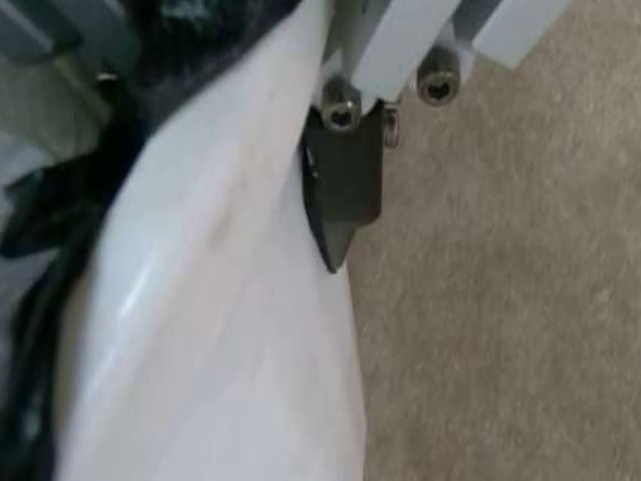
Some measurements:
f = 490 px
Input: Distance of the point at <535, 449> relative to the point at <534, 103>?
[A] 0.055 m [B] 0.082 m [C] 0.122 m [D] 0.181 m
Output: [D] 0.181 m
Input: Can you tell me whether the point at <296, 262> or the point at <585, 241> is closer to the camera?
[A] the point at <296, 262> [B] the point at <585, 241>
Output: [A] the point at <296, 262>
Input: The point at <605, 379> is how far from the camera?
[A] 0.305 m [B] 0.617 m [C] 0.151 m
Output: [A] 0.305 m
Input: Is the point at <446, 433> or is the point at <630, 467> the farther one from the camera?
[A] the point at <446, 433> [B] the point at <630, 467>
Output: [A] the point at <446, 433>
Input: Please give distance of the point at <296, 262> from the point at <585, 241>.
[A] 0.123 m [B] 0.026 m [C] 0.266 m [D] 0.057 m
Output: [C] 0.266 m
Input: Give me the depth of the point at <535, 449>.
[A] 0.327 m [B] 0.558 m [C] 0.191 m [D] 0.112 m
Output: [A] 0.327 m
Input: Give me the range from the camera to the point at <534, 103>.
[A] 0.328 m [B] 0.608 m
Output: [A] 0.328 m
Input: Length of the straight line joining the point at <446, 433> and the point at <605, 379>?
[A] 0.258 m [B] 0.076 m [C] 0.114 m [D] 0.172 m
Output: [C] 0.114 m
